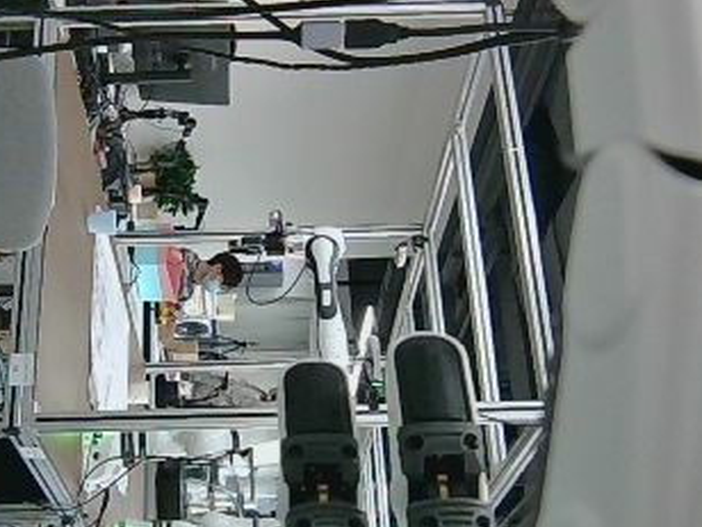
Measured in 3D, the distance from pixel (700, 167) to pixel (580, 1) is 2.7 cm.
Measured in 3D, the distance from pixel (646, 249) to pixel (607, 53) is 2.6 cm.
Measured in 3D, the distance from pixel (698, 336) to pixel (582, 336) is 1.3 cm.
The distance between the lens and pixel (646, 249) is 13.0 cm.
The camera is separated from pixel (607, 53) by 11.5 cm.
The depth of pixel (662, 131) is 13.2 cm.
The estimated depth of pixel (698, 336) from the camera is 12.4 cm.
